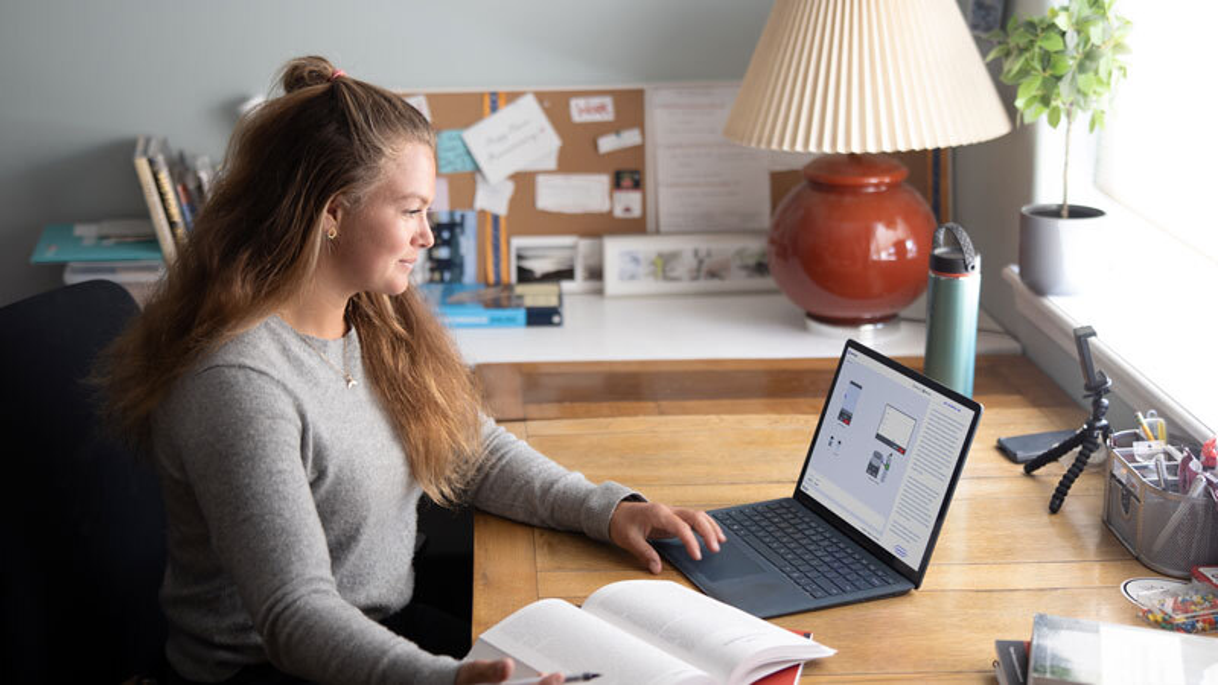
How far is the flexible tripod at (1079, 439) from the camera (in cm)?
154.6
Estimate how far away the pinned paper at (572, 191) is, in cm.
245.5
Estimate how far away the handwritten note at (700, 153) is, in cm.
245.9
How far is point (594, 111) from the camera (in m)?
2.424
